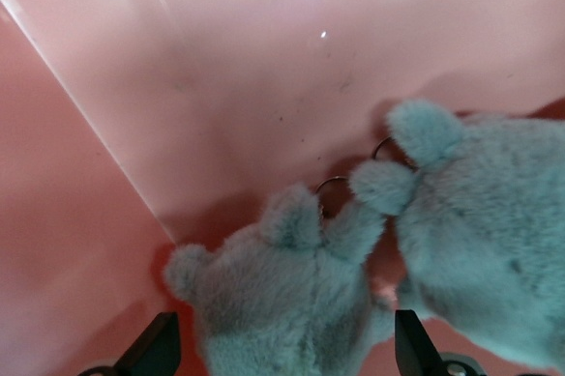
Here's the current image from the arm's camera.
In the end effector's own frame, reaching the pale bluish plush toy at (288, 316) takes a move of 0.002 m to the right, 0.011 m up and 0.020 m back.
